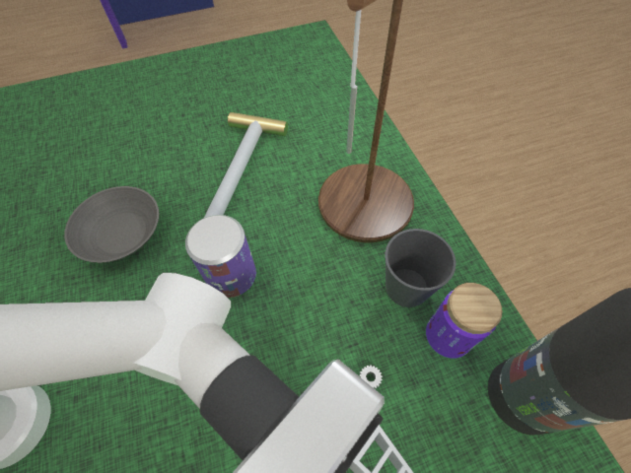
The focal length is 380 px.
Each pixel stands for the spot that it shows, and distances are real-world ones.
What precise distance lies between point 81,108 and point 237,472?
2.576 ft

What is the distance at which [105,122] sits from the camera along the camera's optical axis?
75.2 cm

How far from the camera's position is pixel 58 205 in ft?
2.122

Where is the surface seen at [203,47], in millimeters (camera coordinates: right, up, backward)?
(-256, 433, -878)

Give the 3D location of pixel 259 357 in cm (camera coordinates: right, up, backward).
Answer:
(-7.4, -16.0, -50.9)

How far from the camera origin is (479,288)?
43.6 centimetres

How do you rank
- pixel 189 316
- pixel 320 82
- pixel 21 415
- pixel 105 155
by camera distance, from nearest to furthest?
1. pixel 189 316
2. pixel 21 415
3. pixel 105 155
4. pixel 320 82

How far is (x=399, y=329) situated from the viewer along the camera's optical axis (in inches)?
20.71

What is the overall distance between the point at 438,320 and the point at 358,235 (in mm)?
184

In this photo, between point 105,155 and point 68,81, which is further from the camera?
point 68,81

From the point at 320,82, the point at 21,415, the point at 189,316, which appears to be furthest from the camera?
the point at 320,82

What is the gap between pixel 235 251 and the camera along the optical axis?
1.541ft

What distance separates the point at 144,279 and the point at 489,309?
47.1 centimetres

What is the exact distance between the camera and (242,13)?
252.4 cm

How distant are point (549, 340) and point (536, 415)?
9.2 centimetres

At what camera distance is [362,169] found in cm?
66.0

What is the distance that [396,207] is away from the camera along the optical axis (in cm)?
61.7

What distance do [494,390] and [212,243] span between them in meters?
0.387

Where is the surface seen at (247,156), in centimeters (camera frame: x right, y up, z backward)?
(-11.9, 14.2, -67.5)

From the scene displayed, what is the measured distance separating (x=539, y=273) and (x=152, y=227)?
1459 millimetres

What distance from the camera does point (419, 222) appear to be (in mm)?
618

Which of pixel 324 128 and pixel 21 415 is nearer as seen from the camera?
pixel 21 415
